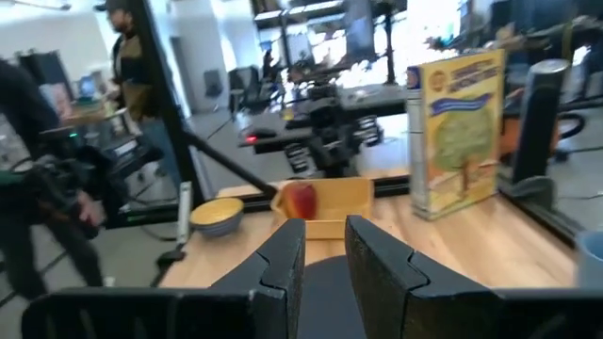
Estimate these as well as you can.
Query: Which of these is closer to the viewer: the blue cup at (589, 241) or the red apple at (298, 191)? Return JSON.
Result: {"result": "blue cup"}
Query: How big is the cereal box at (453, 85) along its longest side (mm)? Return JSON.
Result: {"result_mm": 310}
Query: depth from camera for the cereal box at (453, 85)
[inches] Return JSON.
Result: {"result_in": 22.4}
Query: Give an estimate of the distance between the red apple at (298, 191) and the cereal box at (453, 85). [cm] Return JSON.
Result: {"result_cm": 37.3}
